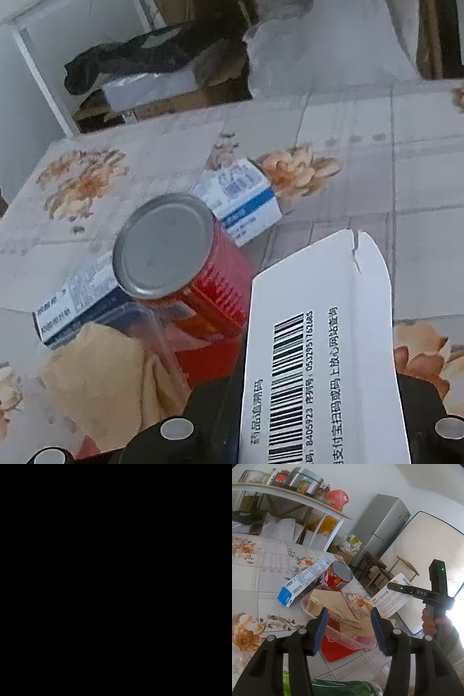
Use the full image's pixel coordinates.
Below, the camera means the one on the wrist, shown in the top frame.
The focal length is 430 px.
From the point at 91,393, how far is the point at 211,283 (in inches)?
3.67

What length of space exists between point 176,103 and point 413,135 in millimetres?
861

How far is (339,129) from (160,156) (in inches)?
8.85

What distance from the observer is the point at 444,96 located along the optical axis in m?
0.414

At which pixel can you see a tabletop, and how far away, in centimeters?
(456, 174), 32.4 centimeters

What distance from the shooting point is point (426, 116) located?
39.7 cm

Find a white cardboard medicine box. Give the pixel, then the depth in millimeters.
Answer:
(325, 413), 76 millimeters

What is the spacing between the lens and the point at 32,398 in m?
0.318

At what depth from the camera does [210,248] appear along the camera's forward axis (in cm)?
22.3

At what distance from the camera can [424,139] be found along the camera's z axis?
0.371 meters

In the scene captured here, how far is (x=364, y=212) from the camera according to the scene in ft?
1.087

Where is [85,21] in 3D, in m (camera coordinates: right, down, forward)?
(-0.628, -0.834, 1.552)

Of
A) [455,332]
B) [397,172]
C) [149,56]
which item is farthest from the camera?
[149,56]

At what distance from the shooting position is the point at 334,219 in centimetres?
34.0

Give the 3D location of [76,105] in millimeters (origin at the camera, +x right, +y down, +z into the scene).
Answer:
(-531, -412, 1345)

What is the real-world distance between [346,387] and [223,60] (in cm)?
119.7

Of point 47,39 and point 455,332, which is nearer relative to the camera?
point 455,332

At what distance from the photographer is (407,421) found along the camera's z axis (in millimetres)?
77

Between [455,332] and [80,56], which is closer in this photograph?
[455,332]
